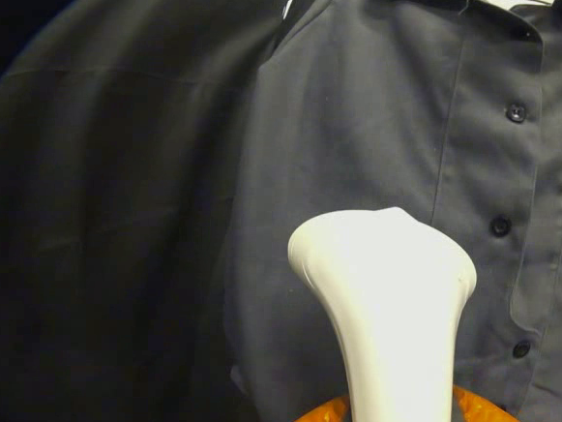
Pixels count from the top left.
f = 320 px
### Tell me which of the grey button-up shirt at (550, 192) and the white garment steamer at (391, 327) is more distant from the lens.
It's the grey button-up shirt.

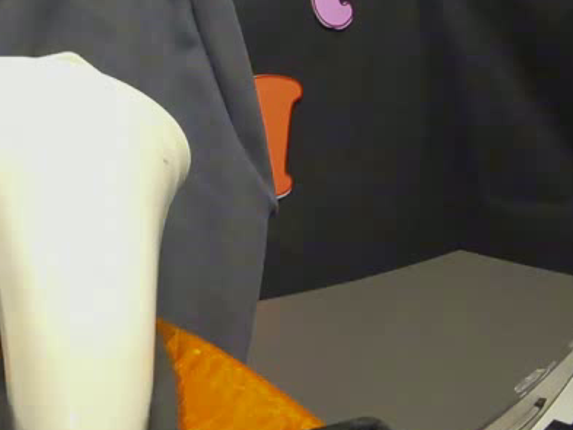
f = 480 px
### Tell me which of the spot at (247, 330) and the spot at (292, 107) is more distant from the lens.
It's the spot at (292, 107).

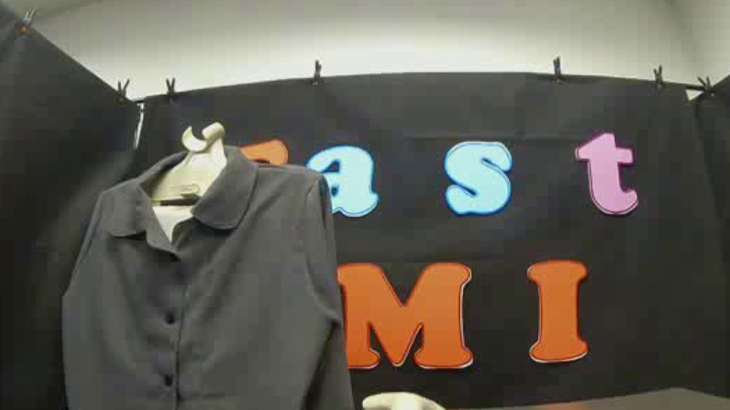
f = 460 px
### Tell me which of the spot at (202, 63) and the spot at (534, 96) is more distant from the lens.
It's the spot at (202, 63).

